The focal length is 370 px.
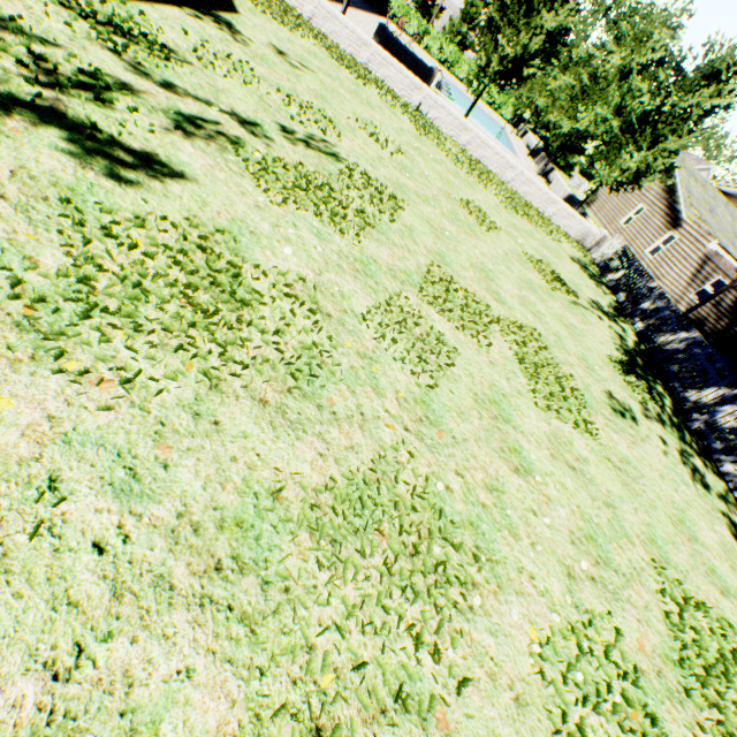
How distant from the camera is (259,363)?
329cm

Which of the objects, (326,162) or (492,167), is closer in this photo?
(326,162)

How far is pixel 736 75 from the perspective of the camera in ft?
45.1

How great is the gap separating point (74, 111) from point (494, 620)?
21.5 ft

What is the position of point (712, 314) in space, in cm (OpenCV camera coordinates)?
(1981, -309, 2123)

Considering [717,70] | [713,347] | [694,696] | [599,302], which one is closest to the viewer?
[694,696]

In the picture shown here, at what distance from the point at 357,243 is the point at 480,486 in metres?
3.76

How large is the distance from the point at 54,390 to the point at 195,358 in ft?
3.00

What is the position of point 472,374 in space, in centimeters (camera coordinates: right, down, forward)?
(147, 9, 521)

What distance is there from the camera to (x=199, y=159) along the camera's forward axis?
475 cm

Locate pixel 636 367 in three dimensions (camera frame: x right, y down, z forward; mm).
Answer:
(7249, -16, 9977)

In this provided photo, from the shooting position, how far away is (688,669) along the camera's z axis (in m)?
3.97

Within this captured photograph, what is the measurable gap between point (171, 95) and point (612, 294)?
15352 mm

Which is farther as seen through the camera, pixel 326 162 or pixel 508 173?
pixel 508 173

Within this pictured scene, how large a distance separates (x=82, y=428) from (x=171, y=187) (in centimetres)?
305

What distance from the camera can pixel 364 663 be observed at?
7.63 feet

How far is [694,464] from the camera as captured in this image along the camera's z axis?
794cm

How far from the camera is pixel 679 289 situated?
20672 mm

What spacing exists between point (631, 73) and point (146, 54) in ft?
89.1

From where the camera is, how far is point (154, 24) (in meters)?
6.45

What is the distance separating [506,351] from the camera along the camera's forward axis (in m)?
6.23

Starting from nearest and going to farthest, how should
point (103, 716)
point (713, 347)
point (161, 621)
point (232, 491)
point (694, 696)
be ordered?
point (103, 716) → point (161, 621) → point (232, 491) → point (694, 696) → point (713, 347)

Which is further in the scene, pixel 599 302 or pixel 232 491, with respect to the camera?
pixel 599 302
